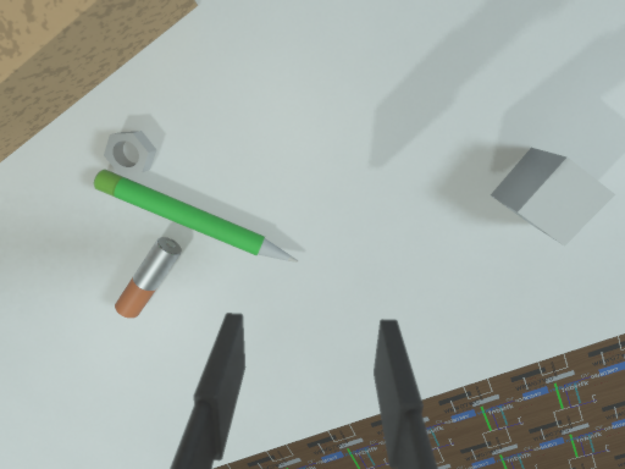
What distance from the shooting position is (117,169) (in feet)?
0.605

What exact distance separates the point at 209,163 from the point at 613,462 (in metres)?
1.632

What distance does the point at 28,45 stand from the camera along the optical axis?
0.394 feet

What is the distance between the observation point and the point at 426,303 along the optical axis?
21.9cm

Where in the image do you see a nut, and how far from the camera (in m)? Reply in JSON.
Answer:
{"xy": [119, 154], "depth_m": 0.187}

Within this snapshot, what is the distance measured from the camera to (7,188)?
20.0 cm

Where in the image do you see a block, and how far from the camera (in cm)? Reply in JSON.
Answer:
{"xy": [552, 194], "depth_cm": 16.5}

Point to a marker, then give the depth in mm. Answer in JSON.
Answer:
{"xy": [187, 215], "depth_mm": 192}

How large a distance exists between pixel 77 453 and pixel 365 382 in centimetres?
21.2

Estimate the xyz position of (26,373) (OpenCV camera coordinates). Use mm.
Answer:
(-185, 90, 244)

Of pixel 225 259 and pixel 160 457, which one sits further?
pixel 160 457

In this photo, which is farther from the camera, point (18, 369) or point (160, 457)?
point (160, 457)

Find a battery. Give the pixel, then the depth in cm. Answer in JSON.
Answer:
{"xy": [148, 277], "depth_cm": 20.1}

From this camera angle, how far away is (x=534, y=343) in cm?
22.8

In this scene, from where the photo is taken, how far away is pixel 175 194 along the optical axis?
19.9cm

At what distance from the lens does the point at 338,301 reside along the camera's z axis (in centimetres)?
22.0

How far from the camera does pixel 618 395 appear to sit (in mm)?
1115

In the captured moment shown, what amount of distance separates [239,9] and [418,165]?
0.362 ft

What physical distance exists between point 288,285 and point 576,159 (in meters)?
0.162

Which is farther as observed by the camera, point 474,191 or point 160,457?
point 160,457

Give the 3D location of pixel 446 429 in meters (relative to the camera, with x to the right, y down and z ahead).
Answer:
(0.417, 0.607, 1.177)
